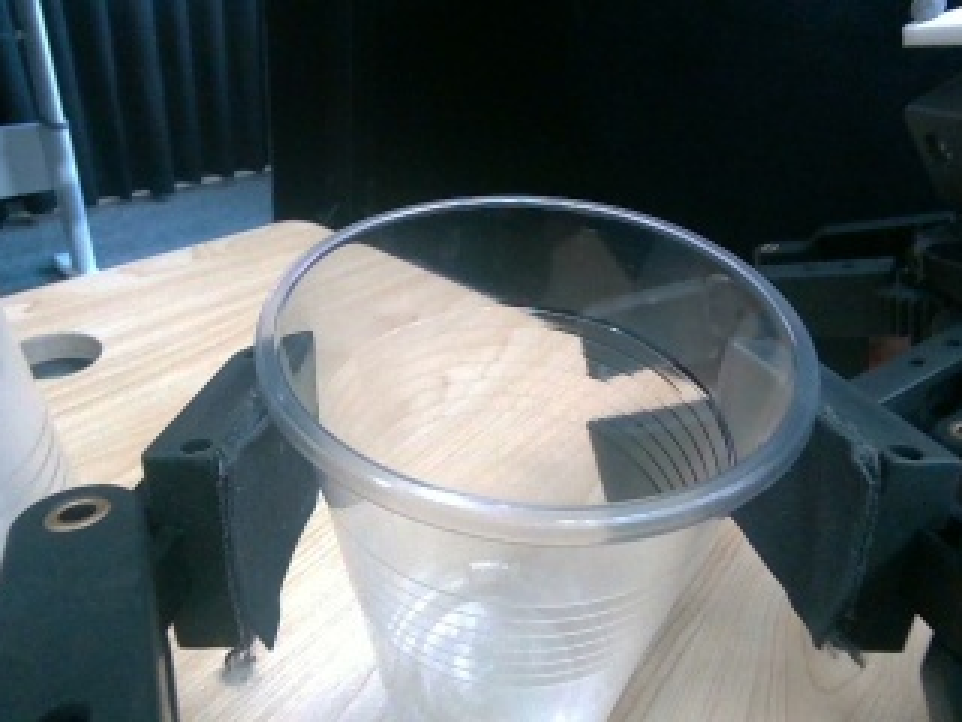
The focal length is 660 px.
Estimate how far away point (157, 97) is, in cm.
206.0
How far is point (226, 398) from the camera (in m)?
0.082
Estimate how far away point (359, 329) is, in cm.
11.5
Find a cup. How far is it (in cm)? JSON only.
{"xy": [539, 377], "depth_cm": 14.3}
